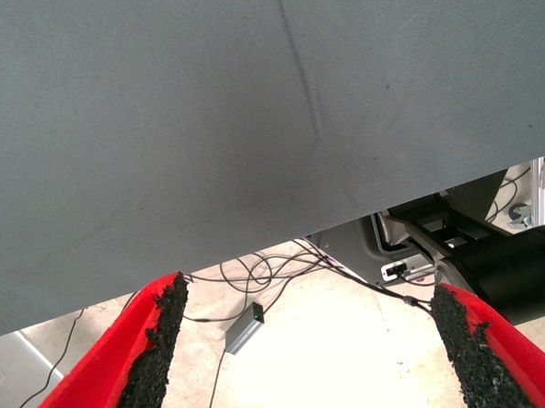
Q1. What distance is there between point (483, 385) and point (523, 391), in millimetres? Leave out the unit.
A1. 12

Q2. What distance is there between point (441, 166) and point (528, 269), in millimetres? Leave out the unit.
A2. 341

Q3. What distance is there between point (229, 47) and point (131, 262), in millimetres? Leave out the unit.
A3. 154

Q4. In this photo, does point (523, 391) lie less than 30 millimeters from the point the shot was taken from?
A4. no

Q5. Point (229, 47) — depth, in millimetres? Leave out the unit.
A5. 195

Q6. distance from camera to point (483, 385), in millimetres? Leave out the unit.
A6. 73

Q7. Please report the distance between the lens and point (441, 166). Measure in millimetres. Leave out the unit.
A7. 241

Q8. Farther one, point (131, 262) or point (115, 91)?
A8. point (131, 262)

